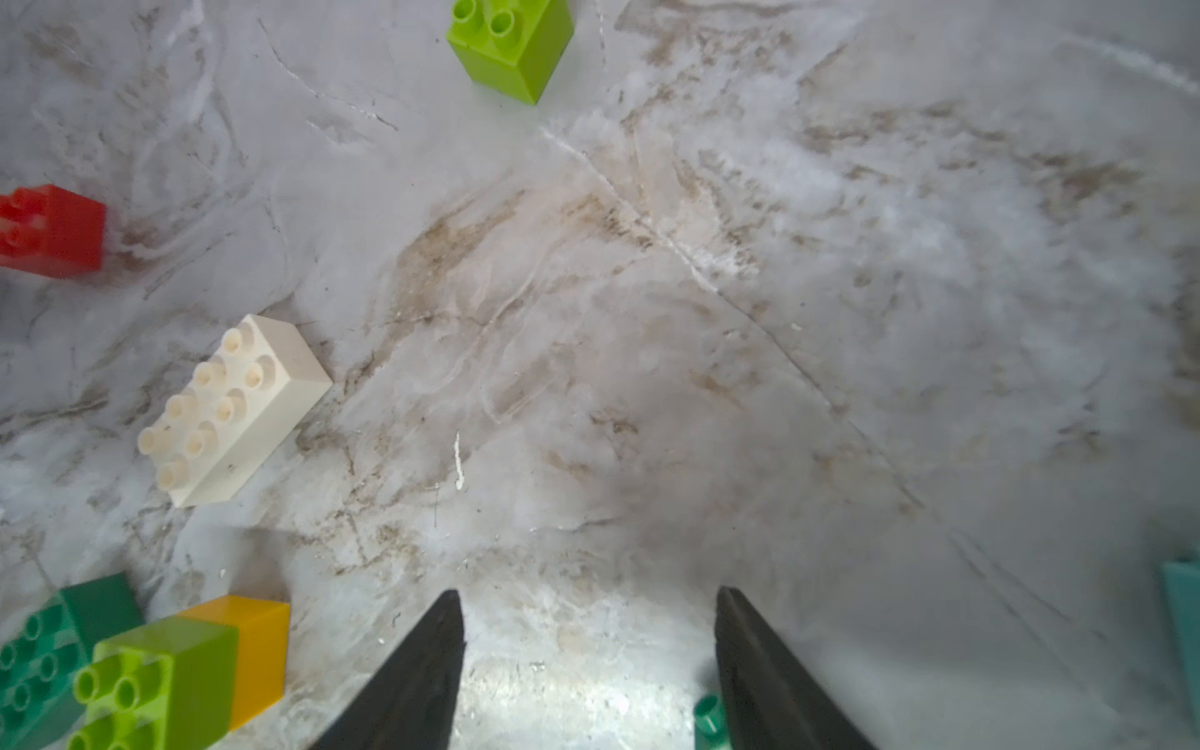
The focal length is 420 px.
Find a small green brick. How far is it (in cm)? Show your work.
Location: (510, 37)
Edge pixels: (455, 52), (562, 52)
Size in the image = 562 − 455 = 107 px
Actual size ≈ 3.8 cm
Depth = focal length × actual size / size in the image = 420 × 3.8 / 107 = 14.9 cm
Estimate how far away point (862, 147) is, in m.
0.131
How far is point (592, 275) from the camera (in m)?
0.146
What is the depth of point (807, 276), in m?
0.131
